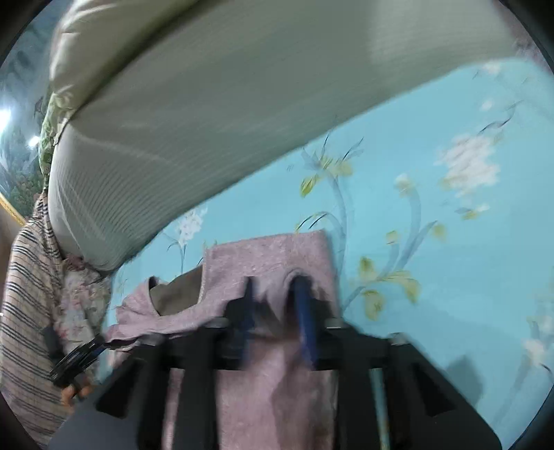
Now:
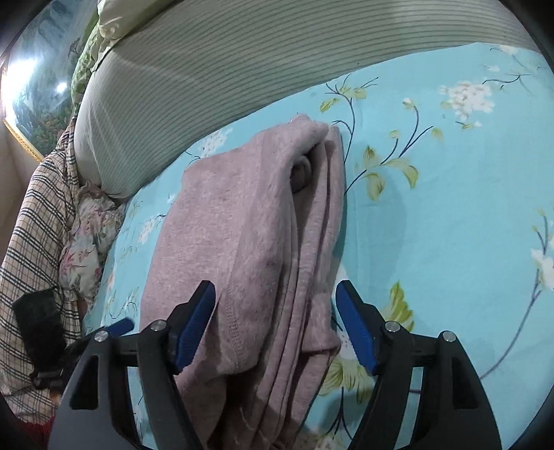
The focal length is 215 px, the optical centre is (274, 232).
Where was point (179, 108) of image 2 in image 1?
[147, 187]
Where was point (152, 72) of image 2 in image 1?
[113, 148]
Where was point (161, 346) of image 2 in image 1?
on the gripper
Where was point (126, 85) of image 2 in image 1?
[89, 163]
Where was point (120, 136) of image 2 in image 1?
[94, 215]
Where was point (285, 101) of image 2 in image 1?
[260, 176]
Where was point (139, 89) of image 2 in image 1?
[103, 167]
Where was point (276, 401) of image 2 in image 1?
out of view
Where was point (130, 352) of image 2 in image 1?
on the gripper
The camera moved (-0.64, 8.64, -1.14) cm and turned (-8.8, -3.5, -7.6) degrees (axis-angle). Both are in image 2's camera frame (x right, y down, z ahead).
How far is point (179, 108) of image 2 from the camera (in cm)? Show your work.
Match in image 1: (147, 187)
Lens distortion: too large to triangulate
Depth ≈ 34.5 cm
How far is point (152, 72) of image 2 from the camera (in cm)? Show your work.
Match in image 1: (113, 148)
Lens distortion: too large to triangulate
Depth ≈ 27.4 cm
